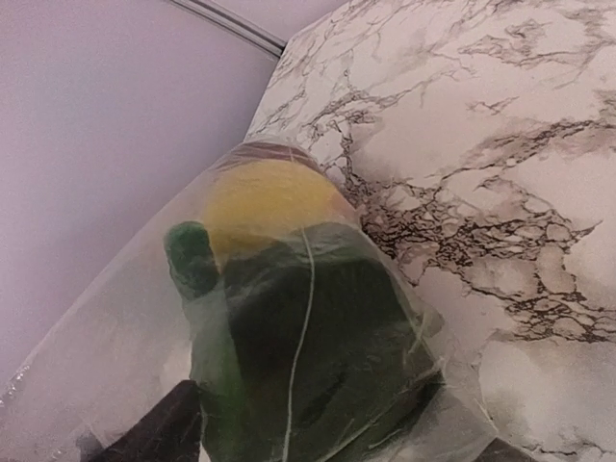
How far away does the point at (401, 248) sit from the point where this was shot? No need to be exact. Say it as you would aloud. Twenty centimetres.
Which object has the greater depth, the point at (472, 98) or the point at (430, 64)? The point at (430, 64).
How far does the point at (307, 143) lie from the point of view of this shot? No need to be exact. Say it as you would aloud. Thirty-five centimetres.
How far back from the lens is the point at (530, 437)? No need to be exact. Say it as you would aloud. Ten centimetres.
